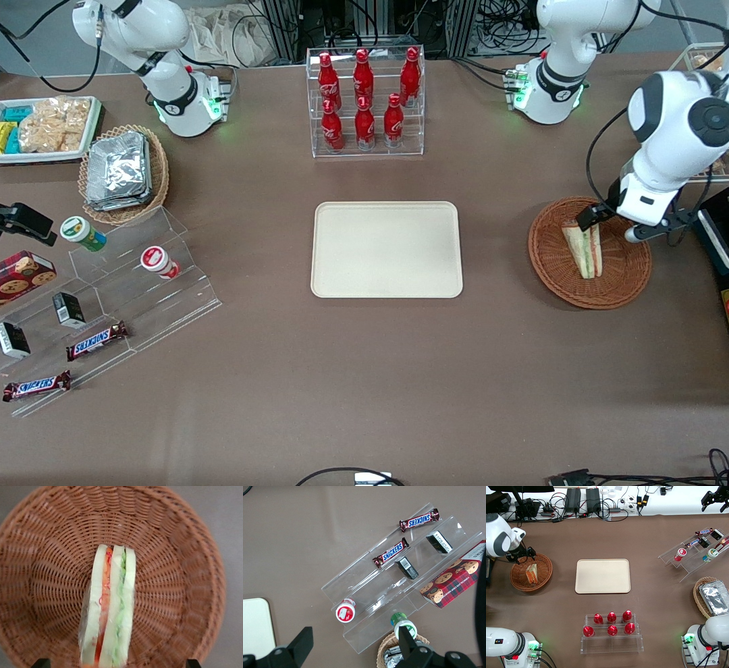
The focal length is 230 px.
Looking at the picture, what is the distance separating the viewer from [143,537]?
309 millimetres

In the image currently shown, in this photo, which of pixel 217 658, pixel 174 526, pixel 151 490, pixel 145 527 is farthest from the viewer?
pixel 217 658

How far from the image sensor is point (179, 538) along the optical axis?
0.290 metres

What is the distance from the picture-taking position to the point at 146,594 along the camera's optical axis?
0.315 m

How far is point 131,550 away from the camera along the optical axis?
0.287m

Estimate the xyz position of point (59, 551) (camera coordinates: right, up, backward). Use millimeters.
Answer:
(-85, 35, -322)

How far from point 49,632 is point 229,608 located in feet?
0.864

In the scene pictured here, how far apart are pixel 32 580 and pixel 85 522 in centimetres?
11.1

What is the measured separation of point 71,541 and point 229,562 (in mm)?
221

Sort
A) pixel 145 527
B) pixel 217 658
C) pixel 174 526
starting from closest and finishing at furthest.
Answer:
pixel 174 526 < pixel 145 527 < pixel 217 658

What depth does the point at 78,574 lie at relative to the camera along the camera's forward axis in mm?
322

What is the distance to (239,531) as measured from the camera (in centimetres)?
30.9

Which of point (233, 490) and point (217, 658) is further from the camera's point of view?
point (217, 658)

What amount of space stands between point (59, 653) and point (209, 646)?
205 mm

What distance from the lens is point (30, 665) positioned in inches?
11.88

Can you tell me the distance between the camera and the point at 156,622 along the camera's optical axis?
320 mm

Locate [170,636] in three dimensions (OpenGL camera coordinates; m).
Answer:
(0.070, -0.085, -0.318)

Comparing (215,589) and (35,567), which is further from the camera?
(35,567)

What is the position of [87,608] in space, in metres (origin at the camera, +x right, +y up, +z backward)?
(-0.036, -0.034, -0.250)

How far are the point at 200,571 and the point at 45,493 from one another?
0.670 feet

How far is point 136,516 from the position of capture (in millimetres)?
308

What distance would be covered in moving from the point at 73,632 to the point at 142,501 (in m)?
0.201
